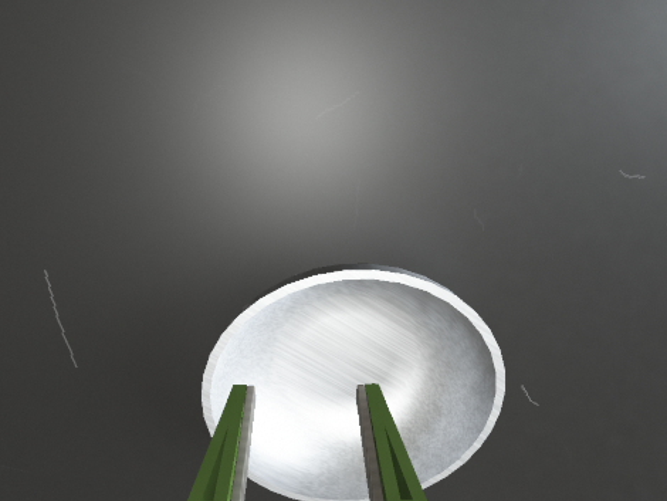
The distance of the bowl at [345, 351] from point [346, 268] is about 5.4 cm.
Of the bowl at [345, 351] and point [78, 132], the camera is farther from the bowl at [345, 351].
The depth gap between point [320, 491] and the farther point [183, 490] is 3.2 cm.
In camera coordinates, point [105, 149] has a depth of 13.1 cm.
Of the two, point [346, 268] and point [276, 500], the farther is point [276, 500].
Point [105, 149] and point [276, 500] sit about 17.7 cm from each other.
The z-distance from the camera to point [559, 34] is 13.0 cm.
